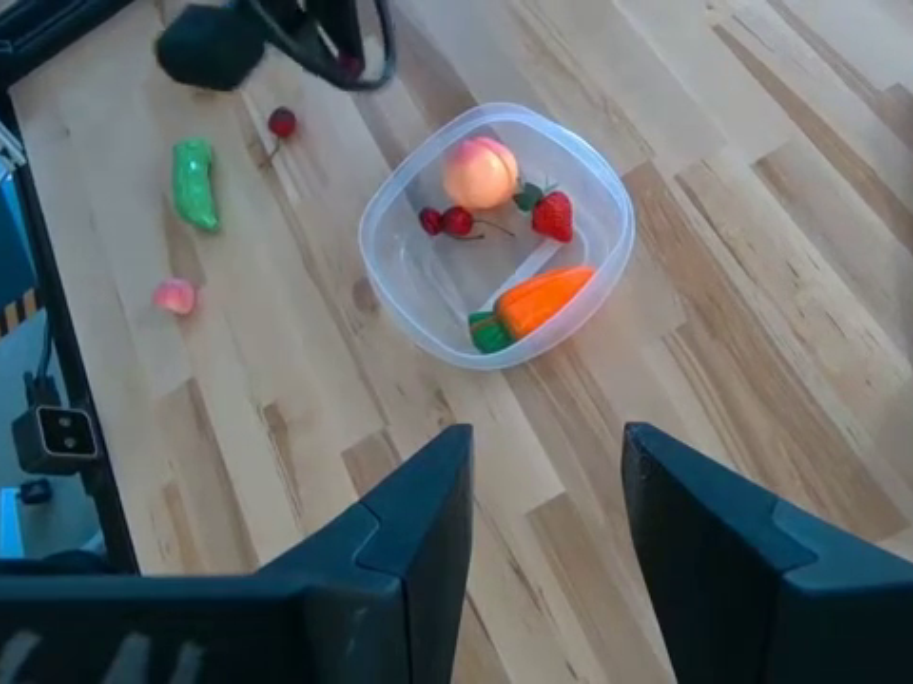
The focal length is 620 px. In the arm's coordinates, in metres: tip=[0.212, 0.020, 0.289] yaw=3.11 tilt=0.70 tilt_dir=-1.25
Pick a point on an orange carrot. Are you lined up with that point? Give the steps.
Orange carrot: at (541, 301)
Where the gripper would land, going straight down: (645, 508)
Error right in the picture ~ -0.058 m
Error up in the picture ~ 0.135 m
Picture right, in the arm's axes = (cos(yaw), sin(yaw)) = (cos(3.11), sin(3.11)) = (-1.000, 0.032)
Picture up, in the arm's axes = (-sin(yaw), cos(yaw)) = (-0.032, -1.000)
Move = error right * picture right + error up * picture up = -0.058 * (-1.000, 0.032) + 0.135 * (-0.032, -1.000) = (0.054, -0.137) m
New position = tip + move = (0.212, 0.020) + (0.054, -0.137) = (0.266, -0.117) m
Distance to move = sqrt(0.054**2 + (-0.137)**2) = 0.147 m
Lined up (within 0.02 m)? 0.147 >= 0.02, so no
